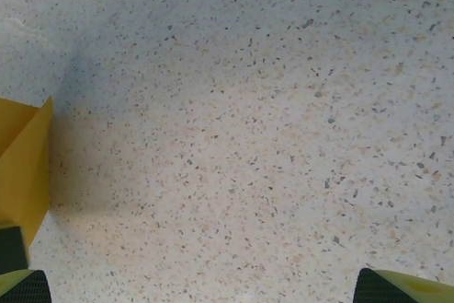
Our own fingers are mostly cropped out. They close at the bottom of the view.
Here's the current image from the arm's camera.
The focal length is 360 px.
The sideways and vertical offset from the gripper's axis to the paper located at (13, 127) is 153 mm to the left and 38 mm down.
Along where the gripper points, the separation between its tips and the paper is 205 mm.
